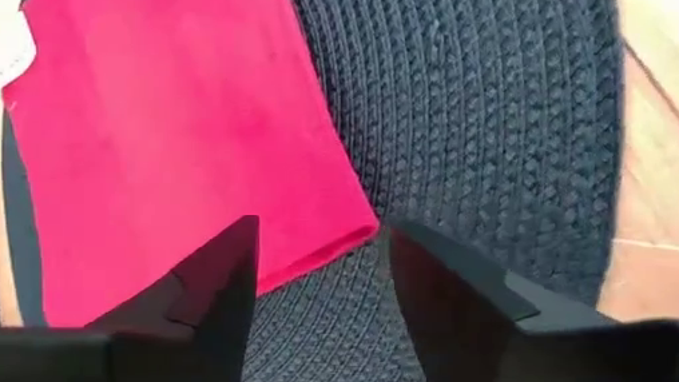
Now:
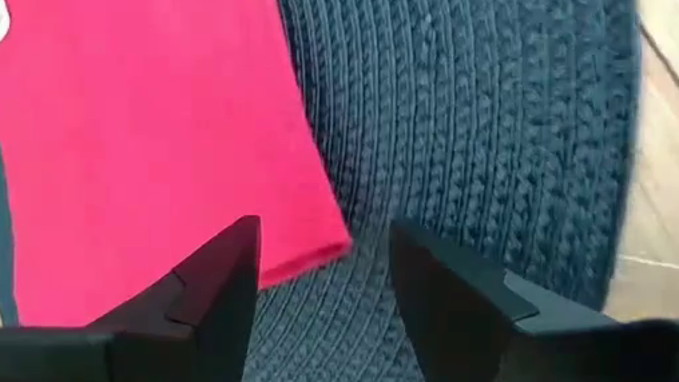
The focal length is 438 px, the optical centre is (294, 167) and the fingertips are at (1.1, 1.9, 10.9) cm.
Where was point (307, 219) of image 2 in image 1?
[335, 208]
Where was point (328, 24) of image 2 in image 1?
[345, 34]
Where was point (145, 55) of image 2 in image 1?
[171, 73]
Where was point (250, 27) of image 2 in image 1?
[272, 41]
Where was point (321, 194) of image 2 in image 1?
[348, 184]
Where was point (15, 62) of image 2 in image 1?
[41, 86]
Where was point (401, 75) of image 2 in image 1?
[414, 75]
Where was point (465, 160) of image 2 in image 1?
[477, 146]
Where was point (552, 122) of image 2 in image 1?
[552, 105]
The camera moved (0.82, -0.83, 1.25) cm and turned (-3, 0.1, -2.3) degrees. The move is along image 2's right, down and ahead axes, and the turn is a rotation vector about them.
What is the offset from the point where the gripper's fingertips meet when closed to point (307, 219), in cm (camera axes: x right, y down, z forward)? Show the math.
In image 1: (335, 208)
Lens distortion: small
With the camera's turn undone = (335, 208) rotated by (3, -0.1, 2.3) degrees = (333, 187)
Shift in y = 187 - 219 = -32 px
Pixels from centre = 187 - 167 = 20 px
Depth = (focal length × move down - pixels from centre × move ahead) / shift = (438 × (-0.83) - 20 × 1.25) / (-32) = (-363.54 - 25) / (-32) = -388.54 / (-32) = 12.1 cm
Right of the camera = (x - centre x) × depth / focal length = (307 - 294) × 12.1 / 438 = 0.4 cm
Down from the camera = (y - centre y) × depth / focal length = (219 - 167) × 12.1 / 438 = 1.4 cm
From the fingertips = (right, down, depth) - fingertips = (0.4, 1.4, 12.1) - (1.1, 1.9, 10.9) = (-0.7, -0.5, 1.2) cm
Between the fingers? maybe
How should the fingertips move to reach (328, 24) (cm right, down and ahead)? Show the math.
In image 1: (345, 34)
Lens distortion: small
With the camera's turn undone = (345, 34) rotated by (3, -0.1, 2.3) degrees = (351, 11)
Shift in x = 351 - 328 = 23 px
Pixels from centre = 351 - 294 = 57 px
Depth = (focal length × move right - pixels from centre × move ahead) / shift = (438 × 0.82 - 57 × 1.25) / 23 = (359.16 - 71.25) / 23 = 287.91 / 23 = 12.5 cm
Right of the camera = (x - centre x) × depth / focal length = (328 - 294) × 12.5 / 438 = 1.0 cm
Down from the camera = (y - centre y) × depth / focal length = (24 - 167) × 12.5 / 438 = -4.1 cm
From the fingertips = (right, down, depth) - fingertips = (1.0, -4.1, 12.5) - (1.1, 1.9, 10.9) = (-0.1, -6.0, 1.6) cm
Between the fingers? no
